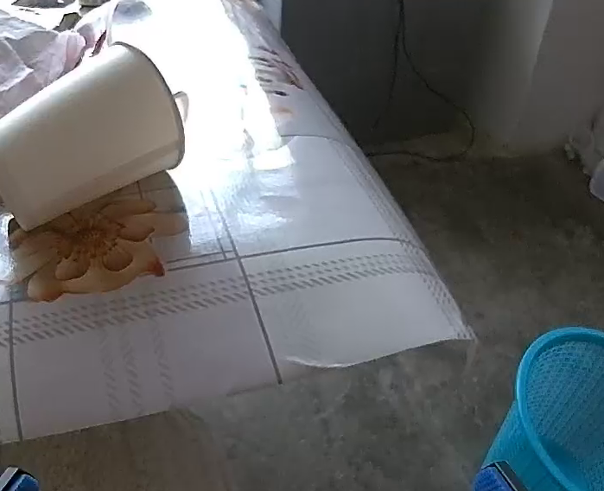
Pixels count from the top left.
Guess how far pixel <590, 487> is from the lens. 0.612 m
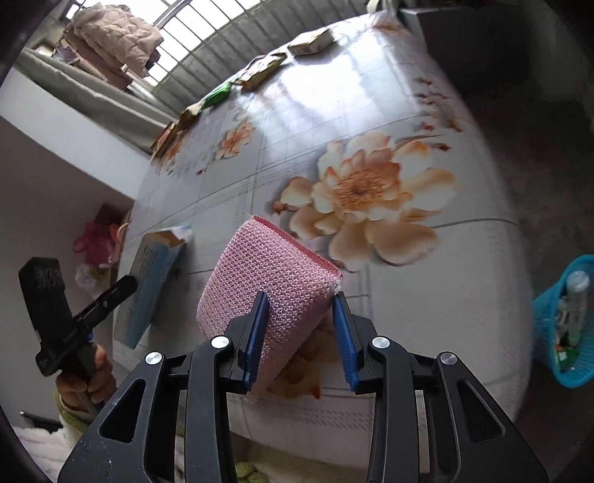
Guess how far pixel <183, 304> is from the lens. 0.217 m
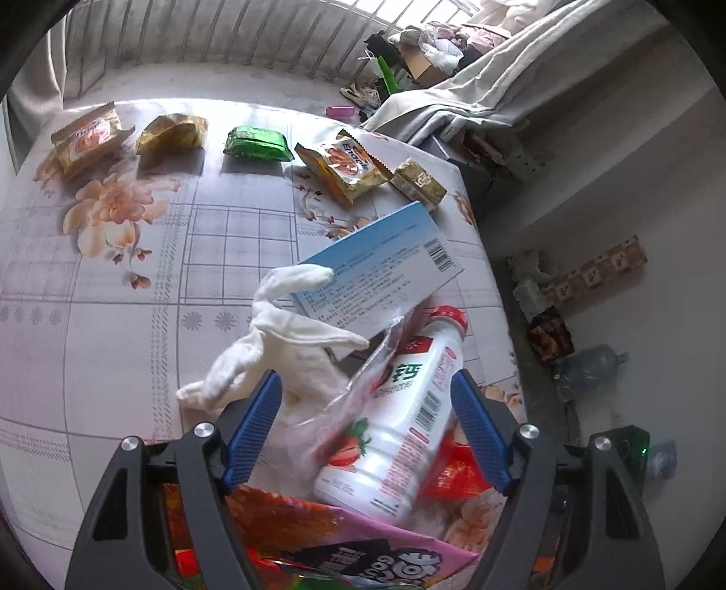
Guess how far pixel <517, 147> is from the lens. 0.855 m
